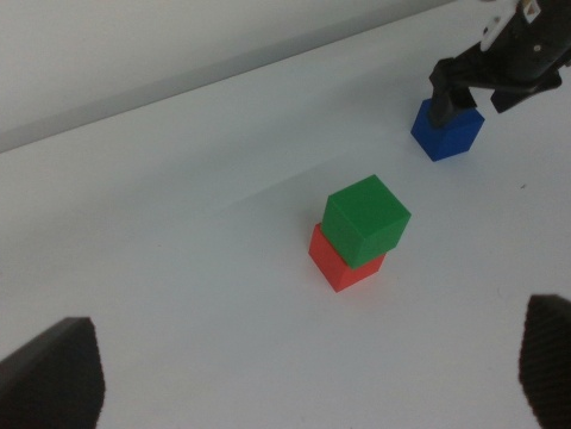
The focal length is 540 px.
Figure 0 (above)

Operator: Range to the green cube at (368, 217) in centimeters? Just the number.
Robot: 42.9
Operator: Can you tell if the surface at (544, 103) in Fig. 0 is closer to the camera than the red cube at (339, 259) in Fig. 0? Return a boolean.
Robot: false
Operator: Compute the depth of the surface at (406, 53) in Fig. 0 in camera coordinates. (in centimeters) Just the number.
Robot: 70.8
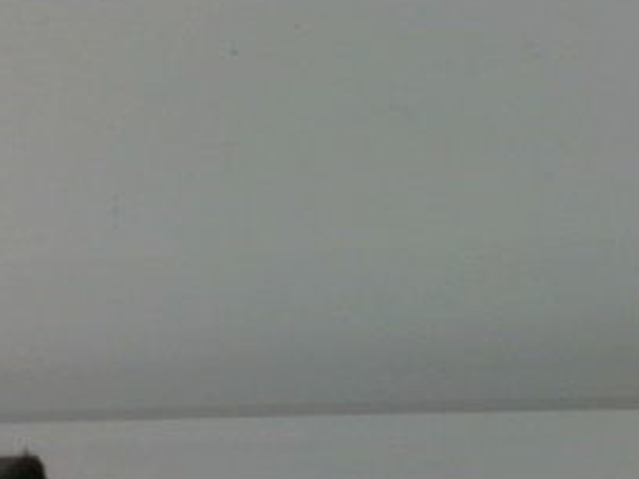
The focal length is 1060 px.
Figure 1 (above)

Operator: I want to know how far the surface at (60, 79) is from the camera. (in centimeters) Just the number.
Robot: 62.9
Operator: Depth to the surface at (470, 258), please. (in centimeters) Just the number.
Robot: 63.2
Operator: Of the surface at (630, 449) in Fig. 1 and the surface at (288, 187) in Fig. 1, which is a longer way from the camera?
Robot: surface at (288, 187) in Fig. 1
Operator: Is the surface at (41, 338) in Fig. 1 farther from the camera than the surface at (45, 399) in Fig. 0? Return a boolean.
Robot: true
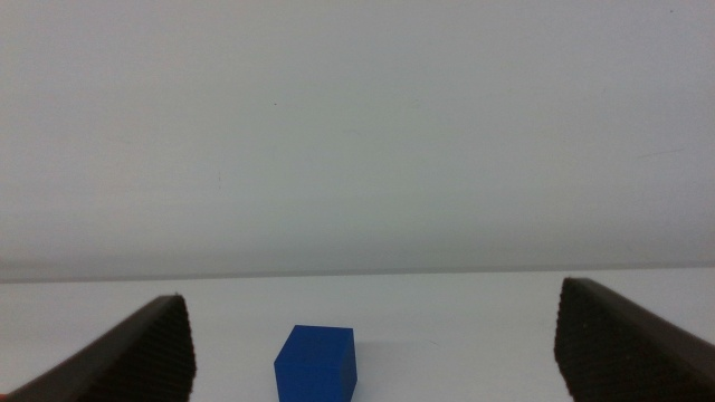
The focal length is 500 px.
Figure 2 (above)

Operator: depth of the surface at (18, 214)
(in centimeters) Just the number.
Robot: 67.2
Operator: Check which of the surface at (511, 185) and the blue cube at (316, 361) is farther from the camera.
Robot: surface at (511, 185)
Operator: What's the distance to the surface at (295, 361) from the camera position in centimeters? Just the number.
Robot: 38.0
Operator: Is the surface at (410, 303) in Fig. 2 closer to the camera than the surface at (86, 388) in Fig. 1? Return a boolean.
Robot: true
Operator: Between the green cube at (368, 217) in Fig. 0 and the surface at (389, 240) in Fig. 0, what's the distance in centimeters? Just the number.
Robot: 3.4
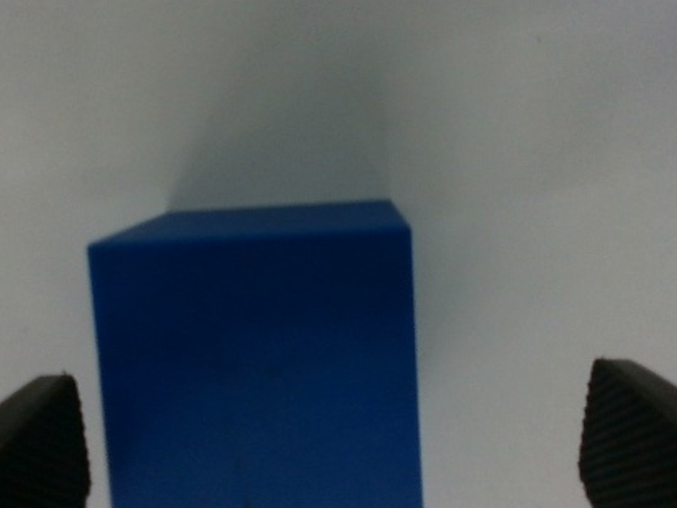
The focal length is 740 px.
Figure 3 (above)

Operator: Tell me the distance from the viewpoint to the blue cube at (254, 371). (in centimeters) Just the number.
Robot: 12.1
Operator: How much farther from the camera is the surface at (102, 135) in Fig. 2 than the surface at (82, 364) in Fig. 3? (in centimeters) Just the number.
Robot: 46.7
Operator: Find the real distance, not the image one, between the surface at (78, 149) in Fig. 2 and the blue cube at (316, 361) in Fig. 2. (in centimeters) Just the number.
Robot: 45.0
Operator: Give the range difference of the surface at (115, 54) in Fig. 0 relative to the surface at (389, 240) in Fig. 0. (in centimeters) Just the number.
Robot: 18.4
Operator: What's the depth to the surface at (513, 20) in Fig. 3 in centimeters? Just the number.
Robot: 15.6
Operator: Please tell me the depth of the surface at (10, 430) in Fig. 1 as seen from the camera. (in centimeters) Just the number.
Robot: 63.0
